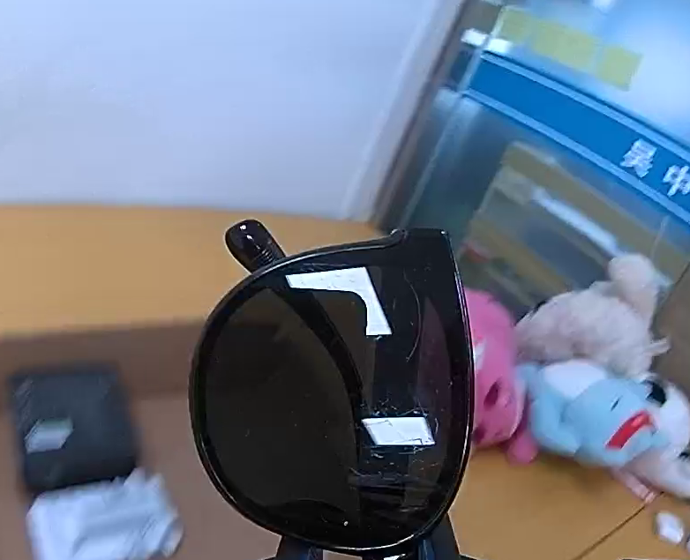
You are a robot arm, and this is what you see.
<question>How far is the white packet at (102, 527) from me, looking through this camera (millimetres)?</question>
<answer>330 millimeters or so.</answer>
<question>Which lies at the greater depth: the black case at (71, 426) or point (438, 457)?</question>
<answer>The black case at (71, 426) sits farther back.</answer>
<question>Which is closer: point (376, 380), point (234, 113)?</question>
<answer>Point (376, 380), I think.</answer>
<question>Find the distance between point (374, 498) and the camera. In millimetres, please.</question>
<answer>It's about 89 millimeters away.</answer>
